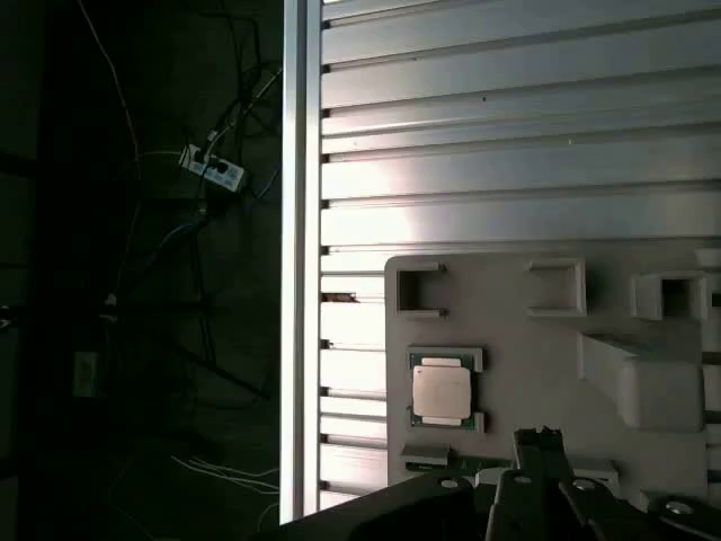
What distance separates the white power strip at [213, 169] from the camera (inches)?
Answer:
50.4 inches
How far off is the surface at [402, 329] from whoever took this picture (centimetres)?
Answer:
34.1 centimetres
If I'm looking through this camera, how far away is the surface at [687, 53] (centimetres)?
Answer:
28.7 centimetres
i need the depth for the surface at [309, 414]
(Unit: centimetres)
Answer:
36.3 centimetres
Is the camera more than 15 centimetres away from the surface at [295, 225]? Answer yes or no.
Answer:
Yes
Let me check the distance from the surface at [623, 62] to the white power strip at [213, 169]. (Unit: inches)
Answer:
45.6 inches
